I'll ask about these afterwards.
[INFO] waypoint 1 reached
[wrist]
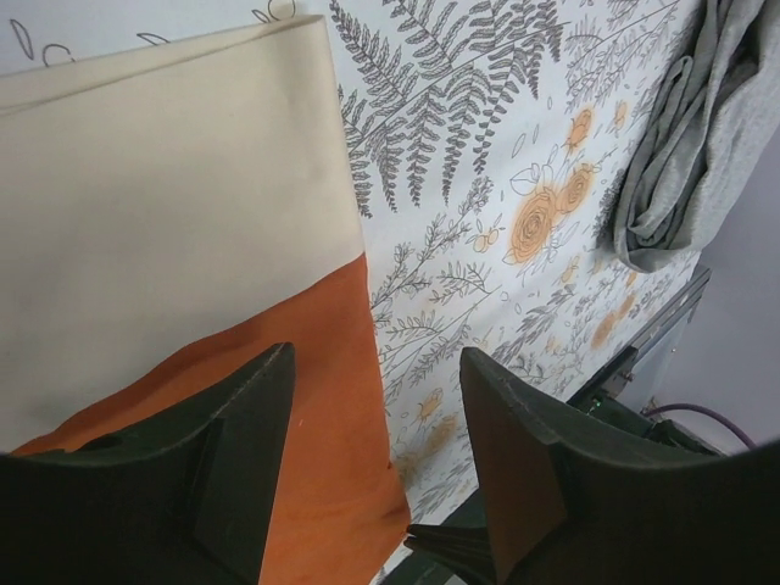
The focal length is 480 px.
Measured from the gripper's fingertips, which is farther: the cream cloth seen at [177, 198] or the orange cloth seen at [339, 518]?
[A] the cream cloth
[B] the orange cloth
B
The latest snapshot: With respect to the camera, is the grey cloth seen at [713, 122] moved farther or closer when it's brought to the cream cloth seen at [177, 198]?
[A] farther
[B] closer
B
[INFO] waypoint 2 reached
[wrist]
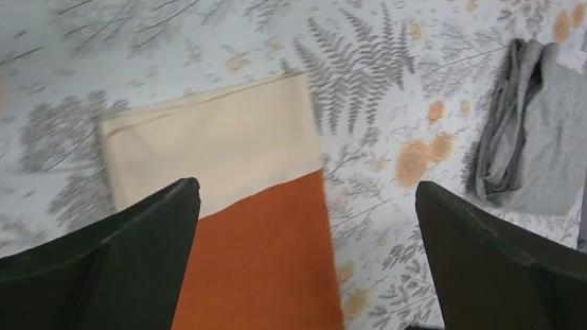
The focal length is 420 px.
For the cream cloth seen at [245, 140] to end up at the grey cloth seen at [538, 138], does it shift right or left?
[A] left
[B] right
B
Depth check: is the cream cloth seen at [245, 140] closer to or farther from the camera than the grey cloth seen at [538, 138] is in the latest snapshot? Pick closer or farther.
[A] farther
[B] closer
B
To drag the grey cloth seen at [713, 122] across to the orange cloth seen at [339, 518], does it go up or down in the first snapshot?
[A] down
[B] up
A
